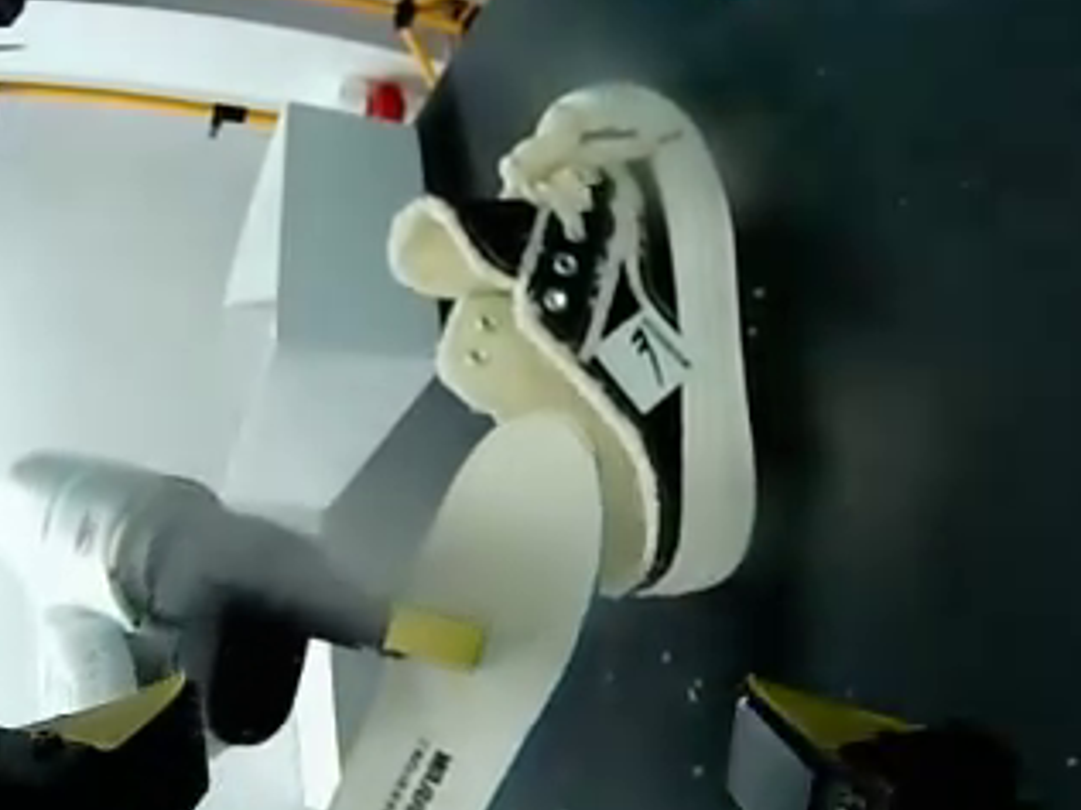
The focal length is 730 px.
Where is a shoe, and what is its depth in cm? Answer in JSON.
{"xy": [586, 281], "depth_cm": 28.4}
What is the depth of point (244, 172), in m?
2.00
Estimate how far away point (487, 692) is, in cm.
28.0
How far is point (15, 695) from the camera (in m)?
1.35
